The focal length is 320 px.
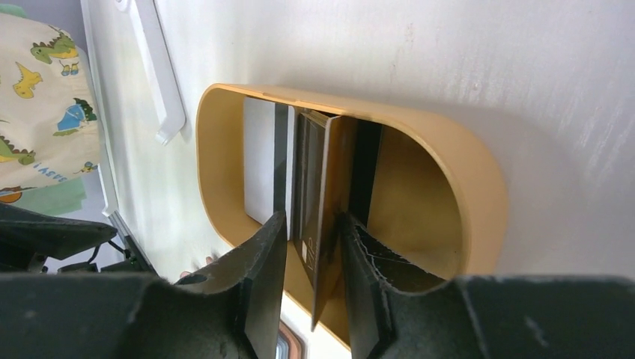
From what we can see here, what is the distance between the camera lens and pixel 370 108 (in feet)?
0.392

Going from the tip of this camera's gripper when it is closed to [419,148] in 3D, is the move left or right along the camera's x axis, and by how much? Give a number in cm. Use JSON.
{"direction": "right", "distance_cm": 4.6}

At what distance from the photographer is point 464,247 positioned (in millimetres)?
93

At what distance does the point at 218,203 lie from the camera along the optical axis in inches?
9.21

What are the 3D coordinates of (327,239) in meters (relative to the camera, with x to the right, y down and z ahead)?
(0.005, 0.025, 0.139)

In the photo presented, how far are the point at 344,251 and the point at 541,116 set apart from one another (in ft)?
0.271

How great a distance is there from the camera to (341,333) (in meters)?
0.144

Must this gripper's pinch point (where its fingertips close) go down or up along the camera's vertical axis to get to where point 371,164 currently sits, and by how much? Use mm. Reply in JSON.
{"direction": "up", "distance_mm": 24}

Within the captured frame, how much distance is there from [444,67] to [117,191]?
75.5 cm

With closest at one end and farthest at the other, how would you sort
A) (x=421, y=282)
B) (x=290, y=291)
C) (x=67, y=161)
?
(x=421, y=282) → (x=290, y=291) → (x=67, y=161)

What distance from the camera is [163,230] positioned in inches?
19.07

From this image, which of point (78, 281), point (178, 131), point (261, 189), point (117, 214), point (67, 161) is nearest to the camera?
point (78, 281)

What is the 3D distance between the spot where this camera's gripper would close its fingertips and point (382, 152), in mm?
45

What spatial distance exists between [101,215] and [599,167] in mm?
986

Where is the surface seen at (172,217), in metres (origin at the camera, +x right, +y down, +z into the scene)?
(-0.195, 0.050, 0.440)

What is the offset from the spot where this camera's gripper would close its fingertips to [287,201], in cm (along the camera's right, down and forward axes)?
(-1.6, -0.4, 5.1)

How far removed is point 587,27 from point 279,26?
0.517ft

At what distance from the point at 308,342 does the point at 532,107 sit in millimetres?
213

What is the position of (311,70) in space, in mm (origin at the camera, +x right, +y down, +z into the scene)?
(-3, -65, 190)

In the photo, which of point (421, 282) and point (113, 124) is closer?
point (421, 282)

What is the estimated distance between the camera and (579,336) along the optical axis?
0.030 m

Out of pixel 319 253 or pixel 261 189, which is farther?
pixel 261 189

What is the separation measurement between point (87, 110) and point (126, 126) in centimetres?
11.5

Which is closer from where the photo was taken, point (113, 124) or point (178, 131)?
point (178, 131)

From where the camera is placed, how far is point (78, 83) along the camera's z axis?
1.865 ft

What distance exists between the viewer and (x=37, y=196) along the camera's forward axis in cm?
57.5

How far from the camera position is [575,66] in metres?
0.102
